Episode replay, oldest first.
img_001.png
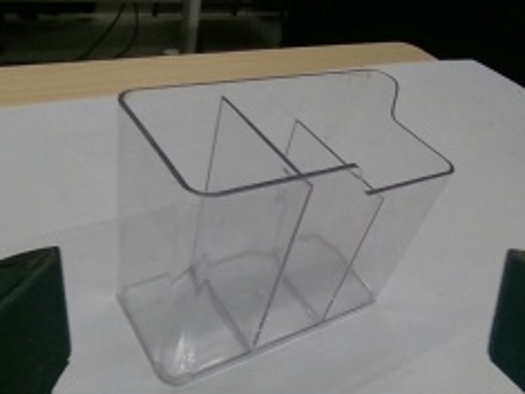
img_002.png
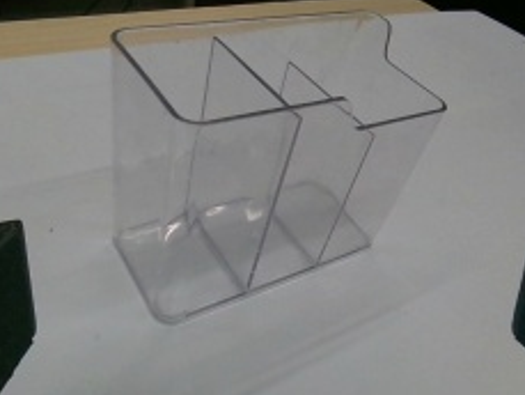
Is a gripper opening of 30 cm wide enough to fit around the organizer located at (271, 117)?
yes
